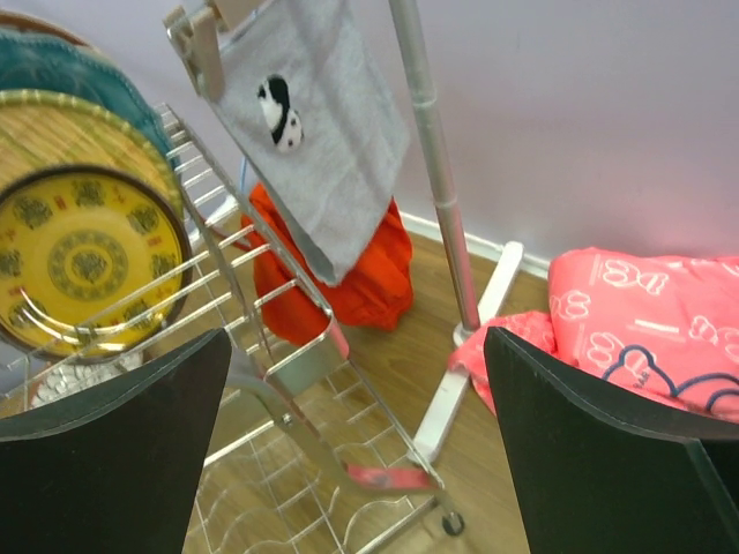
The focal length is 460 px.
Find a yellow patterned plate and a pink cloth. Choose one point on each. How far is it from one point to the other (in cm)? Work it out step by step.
Yellow patterned plate: at (88, 236), depth ≈ 34.9 cm
Pink cloth: at (648, 323), depth ≈ 50.2 cm
Gap in the image plane ≈ 53.6 cm
Depth gap = 50.2 − 34.9 = 15.3 cm
Straight-line distance = √(gap in the image plane² + depth gap²) = √(53.6² + 15.3²) = 55.7 cm
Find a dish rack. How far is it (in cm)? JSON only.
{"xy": [304, 433], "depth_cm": 23.6}
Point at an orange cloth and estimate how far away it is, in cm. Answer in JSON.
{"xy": [373, 294], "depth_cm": 57.5}
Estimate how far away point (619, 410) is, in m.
0.078
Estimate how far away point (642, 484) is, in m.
0.062
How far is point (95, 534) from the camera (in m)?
0.079
